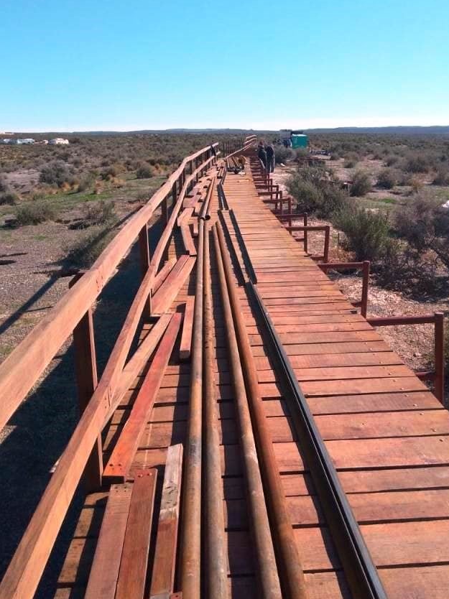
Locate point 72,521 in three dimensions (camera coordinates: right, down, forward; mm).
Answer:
(-1132, 1654, 4446)

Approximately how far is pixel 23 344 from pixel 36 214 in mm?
15649

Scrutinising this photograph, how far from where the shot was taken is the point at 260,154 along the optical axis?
26.2 m

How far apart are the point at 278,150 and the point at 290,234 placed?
1240 inches

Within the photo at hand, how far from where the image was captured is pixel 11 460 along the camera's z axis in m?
5.13

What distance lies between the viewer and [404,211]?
14.0 meters

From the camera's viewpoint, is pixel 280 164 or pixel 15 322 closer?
pixel 15 322

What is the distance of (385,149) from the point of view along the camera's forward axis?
55.4 m

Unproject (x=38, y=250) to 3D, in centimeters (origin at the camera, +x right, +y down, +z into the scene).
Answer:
(-417, -111, 1338)

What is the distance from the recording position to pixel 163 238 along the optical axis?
6.17 meters

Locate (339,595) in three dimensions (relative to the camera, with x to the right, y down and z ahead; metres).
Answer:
(0.40, 1.04, 2.07)

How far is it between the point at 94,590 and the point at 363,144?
70818 mm

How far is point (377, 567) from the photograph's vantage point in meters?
2.18

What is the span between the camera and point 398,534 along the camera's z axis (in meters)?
2.36

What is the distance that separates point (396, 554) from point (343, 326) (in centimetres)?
287

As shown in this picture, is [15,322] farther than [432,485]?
Yes

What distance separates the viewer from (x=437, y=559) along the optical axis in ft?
7.24

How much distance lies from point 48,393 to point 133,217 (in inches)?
100

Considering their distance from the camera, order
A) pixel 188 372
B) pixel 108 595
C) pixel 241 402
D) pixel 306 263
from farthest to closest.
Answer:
pixel 306 263 → pixel 188 372 → pixel 241 402 → pixel 108 595

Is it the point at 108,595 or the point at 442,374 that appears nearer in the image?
the point at 108,595

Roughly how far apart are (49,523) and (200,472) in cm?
97

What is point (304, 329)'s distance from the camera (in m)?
4.92

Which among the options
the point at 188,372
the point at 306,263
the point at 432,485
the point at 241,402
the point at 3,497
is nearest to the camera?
the point at 432,485
